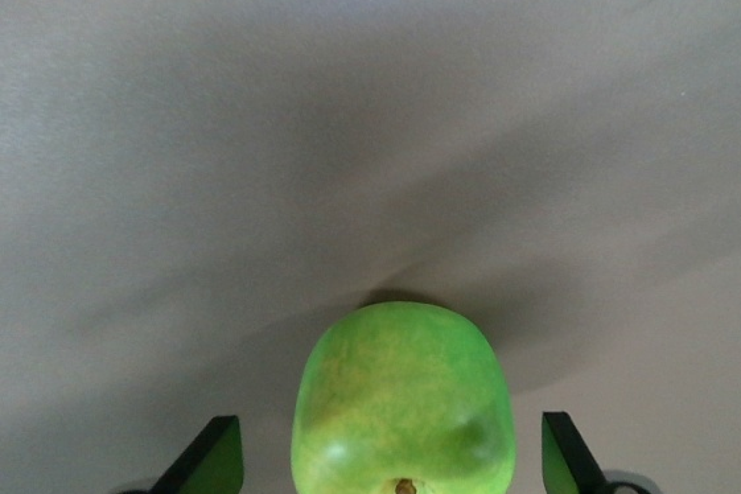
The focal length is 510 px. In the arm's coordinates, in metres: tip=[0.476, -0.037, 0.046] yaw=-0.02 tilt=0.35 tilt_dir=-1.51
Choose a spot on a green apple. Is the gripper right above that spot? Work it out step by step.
Green apple: at (403, 443)
Spot straight below the gripper: (392, 423)
Error right in the picture: about 0.004 m
Error up in the picture: about 0.004 m
Picture right, in the arm's axes = (cos(yaw), sin(yaw)) = (cos(-0.02), sin(-0.02)) = (1.000, -0.020)
Picture up, in the arm's axes = (-sin(yaw), cos(yaw)) = (0.020, 1.000)
Move = error right * picture right + error up * picture up = 0.004 * (1.000, -0.020) + 0.004 * (0.020, 1.000) = (0.004, 0.004) m
Target = tip + move = (0.476, -0.037) + (0.004, 0.004) = (0.480, -0.033) m
Distance to move = sqrt(0.004^2 + 0.004^2) = 0.006 m
Lined up (within 0.02 m)? 0.006 < 0.02, so yes
